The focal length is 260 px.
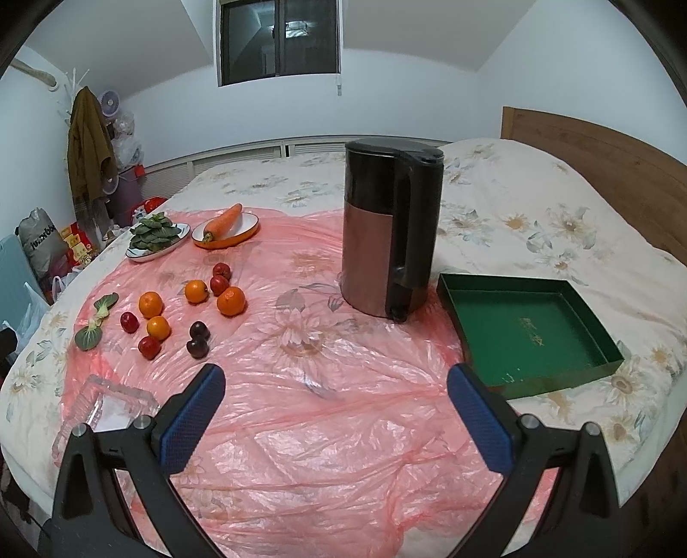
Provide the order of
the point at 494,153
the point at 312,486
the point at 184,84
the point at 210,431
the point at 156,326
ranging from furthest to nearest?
the point at 184,84 > the point at 494,153 > the point at 156,326 > the point at 210,431 > the point at 312,486

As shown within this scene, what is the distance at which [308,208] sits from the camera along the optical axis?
2.258 ft

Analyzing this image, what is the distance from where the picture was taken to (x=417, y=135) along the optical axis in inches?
70.46

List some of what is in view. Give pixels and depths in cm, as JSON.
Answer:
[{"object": "green box", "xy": [526, 332], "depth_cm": 32.4}, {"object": "dark kettle", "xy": [388, 229], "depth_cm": 31.3}]

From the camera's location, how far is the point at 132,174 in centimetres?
157.9

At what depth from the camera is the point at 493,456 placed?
0.202 feet

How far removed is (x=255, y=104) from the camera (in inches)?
61.94

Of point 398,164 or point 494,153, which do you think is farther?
point 494,153

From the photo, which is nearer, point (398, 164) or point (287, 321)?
point (398, 164)

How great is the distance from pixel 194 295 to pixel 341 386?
28.3 cm

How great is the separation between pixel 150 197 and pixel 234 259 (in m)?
2.163

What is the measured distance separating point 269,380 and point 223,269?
0.797 feet

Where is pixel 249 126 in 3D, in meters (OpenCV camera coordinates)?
(-0.666, -1.238, 1.680)

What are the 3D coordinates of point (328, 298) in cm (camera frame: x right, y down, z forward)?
(-1.3, 1.6, 41.0)

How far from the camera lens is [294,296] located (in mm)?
404

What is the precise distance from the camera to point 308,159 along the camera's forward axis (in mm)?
1291

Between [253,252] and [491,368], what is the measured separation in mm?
464

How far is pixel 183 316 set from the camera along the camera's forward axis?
37.1 cm
